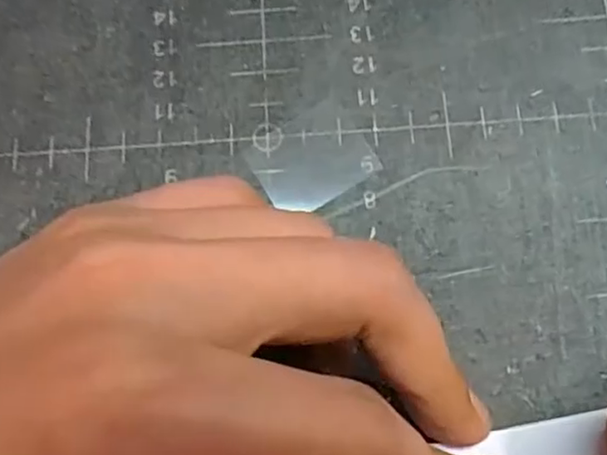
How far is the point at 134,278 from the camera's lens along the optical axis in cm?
10.4

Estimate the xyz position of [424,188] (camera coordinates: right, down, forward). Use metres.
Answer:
(0.033, -0.011, 0.168)

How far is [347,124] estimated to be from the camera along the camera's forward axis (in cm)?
17.4

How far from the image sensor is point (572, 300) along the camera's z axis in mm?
157

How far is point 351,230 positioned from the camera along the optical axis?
0.166m

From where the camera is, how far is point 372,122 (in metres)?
0.174

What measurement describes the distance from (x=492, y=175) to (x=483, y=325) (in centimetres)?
4.1

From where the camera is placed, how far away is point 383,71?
177 mm

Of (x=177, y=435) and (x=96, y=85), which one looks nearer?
(x=177, y=435)

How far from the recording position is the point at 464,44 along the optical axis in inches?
7.00

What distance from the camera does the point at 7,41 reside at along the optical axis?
0.619 ft

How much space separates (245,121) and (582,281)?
0.100 metres

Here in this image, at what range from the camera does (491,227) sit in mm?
164

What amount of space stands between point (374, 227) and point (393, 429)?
0.211ft

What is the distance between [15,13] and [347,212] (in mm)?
117

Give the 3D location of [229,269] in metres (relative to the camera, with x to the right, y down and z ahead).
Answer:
(-0.013, 0.007, 0.112)

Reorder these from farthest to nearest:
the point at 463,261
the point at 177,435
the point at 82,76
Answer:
the point at 82,76 > the point at 463,261 > the point at 177,435

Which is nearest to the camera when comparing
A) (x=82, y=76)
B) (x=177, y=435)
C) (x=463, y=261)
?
(x=177, y=435)

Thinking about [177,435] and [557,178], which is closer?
[177,435]

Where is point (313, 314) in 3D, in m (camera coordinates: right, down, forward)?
(0.002, 0.016, 0.115)

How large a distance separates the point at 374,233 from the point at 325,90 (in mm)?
44

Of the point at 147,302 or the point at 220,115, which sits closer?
the point at 147,302
